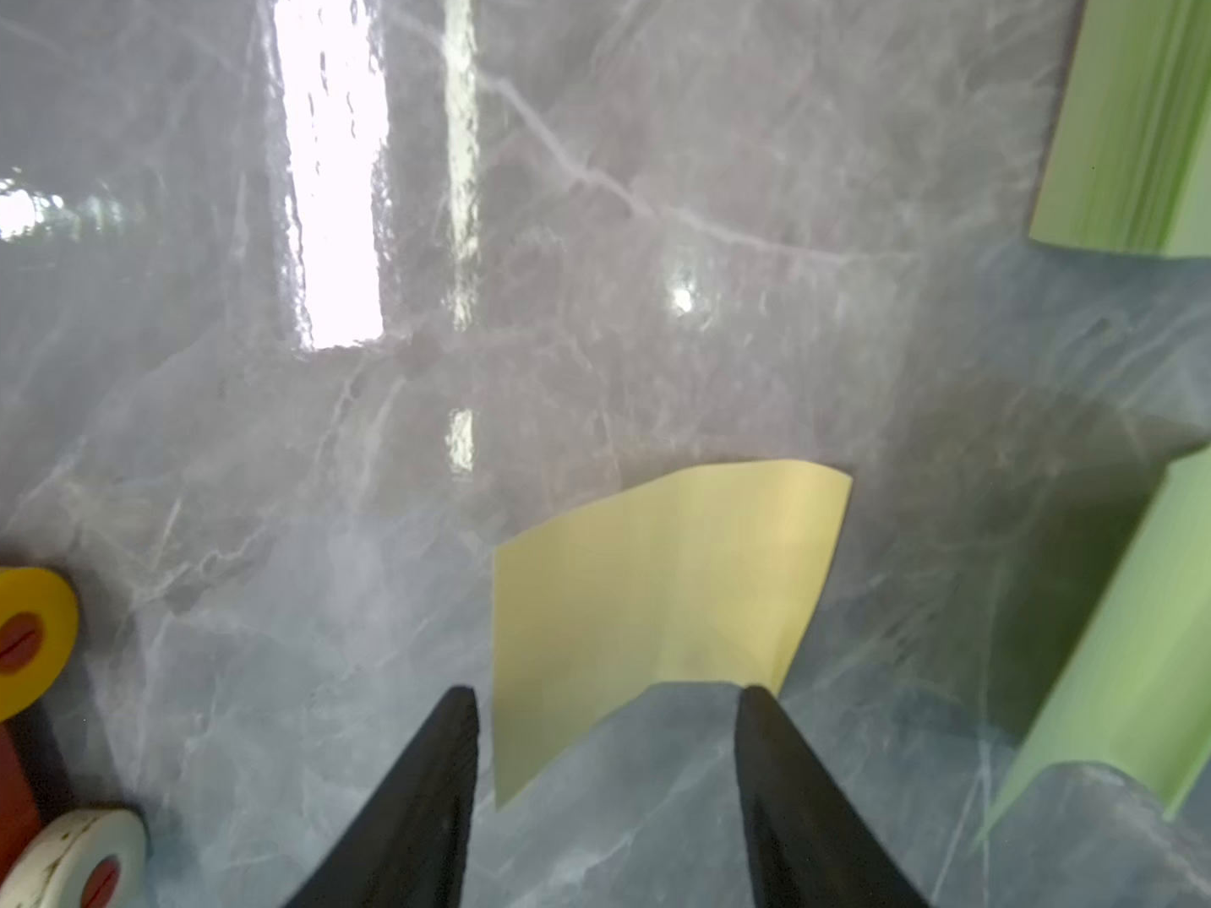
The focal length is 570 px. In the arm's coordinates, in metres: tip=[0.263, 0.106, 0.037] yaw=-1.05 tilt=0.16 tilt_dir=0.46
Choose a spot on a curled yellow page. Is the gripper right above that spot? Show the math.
Curled yellow page: at (664, 585)
Where the gripper would land: (608, 597)
Offset right in the picture ≈ 0.011 m
Offset up in the picture ≈ 0.004 m
Picture right, in the arm's axes = (cos(yaw), sin(yaw)) = (cos(-1.05), sin(-1.05)) = (0.498, -0.867)
Picture up, in the arm's axes = (-sin(yaw), cos(yaw)) = (0.867, 0.498)
Move = offset right × picture right + offset up × picture up = 0.011 × (0.498, -0.867) + 0.004 × (0.867, 0.498) = (0.009, -0.008) m
Goal = tip + move = (0.263, 0.106) + (0.009, -0.008) = (0.272, 0.098) m
Distance to move = √(0.009² + (-0.008)²) = 0.012 m
Lined up (within 0.02 m)? 0.012 < 0.02, so yes
